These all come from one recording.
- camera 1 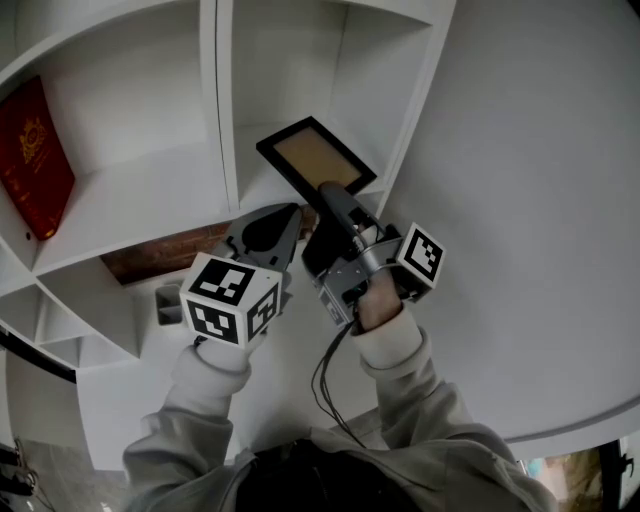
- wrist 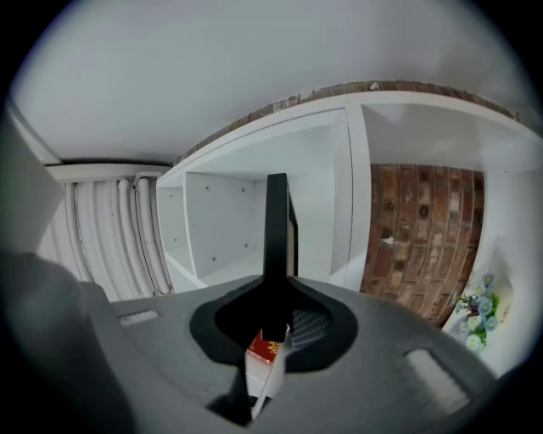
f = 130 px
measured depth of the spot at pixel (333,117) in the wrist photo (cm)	10.0
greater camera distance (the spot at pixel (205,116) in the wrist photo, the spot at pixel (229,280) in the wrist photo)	spot at pixel (205,116) in the wrist photo
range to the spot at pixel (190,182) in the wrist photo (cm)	26.5
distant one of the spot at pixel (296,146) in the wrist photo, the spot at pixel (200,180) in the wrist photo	spot at pixel (200,180) in the wrist photo
